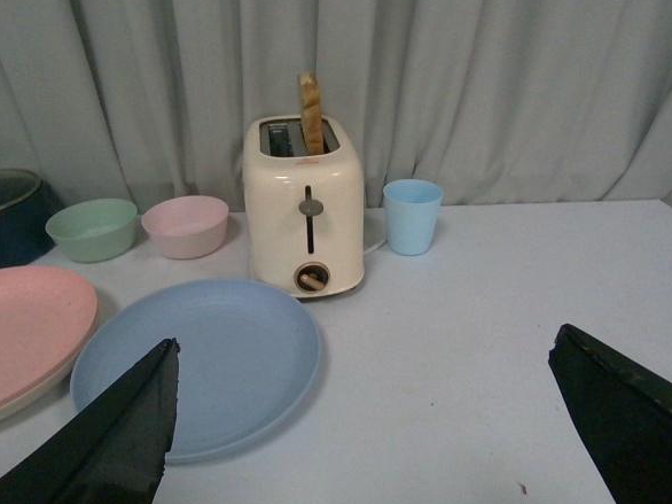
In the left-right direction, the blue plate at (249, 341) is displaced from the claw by 0.072 meters left.
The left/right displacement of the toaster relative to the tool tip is 0.014 meters left.
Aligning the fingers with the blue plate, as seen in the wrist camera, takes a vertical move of 0.260 meters down.
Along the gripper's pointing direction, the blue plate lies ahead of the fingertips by 0.281 meters.
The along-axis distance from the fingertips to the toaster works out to 0.335 meters.
